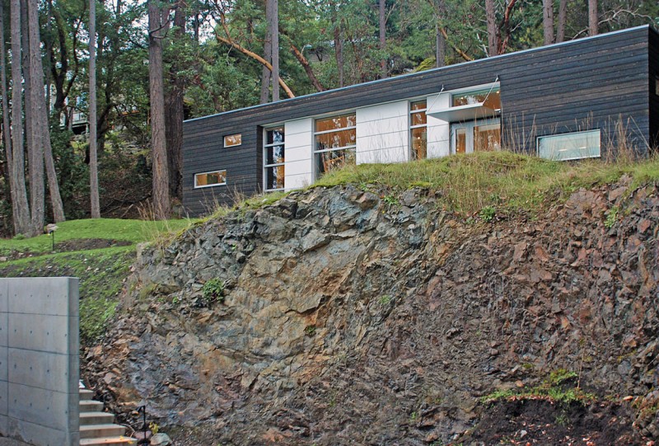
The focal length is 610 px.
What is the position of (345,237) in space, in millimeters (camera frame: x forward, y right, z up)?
(9203, 244, -225)

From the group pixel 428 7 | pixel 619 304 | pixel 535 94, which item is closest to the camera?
pixel 619 304

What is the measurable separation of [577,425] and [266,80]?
19.7 meters

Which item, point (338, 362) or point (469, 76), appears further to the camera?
point (469, 76)

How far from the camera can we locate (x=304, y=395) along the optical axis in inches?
330

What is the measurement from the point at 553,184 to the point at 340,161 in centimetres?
687

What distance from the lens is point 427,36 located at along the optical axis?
2841 cm

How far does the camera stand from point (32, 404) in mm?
8398

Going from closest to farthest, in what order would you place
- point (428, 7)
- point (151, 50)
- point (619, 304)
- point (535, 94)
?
point (619, 304), point (535, 94), point (151, 50), point (428, 7)

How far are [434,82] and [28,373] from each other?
394 inches

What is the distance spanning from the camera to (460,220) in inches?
337

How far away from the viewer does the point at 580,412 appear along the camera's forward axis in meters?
6.45

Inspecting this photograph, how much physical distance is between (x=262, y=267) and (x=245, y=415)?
225 cm

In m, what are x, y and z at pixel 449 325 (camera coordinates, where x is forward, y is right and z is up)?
(7.86, 1.55, -1.32)

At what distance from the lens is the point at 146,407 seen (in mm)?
9312

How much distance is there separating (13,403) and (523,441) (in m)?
7.05

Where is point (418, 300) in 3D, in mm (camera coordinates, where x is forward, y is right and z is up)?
(8258, 1205, -1054)

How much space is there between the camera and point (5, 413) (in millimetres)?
9008

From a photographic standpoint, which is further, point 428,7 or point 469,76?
point 428,7

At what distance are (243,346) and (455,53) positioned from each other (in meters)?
21.5

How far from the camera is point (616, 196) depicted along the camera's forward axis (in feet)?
24.2

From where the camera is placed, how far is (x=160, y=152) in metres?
20.8

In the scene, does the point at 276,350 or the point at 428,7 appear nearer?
the point at 276,350
